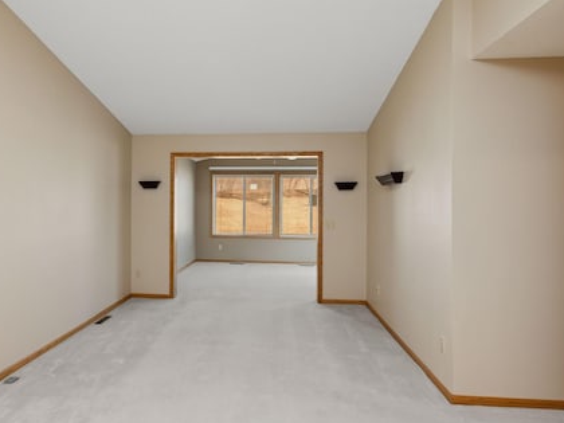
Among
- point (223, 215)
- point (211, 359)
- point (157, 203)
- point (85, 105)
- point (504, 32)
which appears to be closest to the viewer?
point (504, 32)

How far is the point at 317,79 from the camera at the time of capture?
362cm

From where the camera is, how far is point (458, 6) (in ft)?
8.08

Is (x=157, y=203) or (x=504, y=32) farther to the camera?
(x=157, y=203)

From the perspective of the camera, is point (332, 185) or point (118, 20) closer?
point (118, 20)

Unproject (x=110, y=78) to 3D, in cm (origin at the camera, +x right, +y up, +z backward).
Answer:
(-167, 129, -347)

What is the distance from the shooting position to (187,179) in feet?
26.0

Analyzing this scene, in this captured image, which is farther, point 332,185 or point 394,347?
point 332,185

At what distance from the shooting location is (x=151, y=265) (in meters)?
4.86

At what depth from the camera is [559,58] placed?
95.0 inches

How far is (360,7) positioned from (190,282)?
4.79 m

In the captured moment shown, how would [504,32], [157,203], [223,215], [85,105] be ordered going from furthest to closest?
[223,215] > [157,203] > [85,105] > [504,32]

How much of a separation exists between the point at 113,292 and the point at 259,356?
2226 millimetres

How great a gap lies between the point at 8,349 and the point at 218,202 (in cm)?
629

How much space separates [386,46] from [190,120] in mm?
2337

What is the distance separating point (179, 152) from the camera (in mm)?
4867

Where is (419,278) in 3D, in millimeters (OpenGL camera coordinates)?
(1038, -516, -3046)

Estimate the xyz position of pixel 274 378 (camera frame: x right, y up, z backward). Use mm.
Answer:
(-67, -1190, -2708)

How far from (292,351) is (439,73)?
240cm

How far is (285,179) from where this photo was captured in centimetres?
865

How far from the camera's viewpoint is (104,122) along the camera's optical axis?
4.01m

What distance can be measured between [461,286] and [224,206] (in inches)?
265

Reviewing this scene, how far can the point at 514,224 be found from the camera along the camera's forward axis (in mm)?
2420
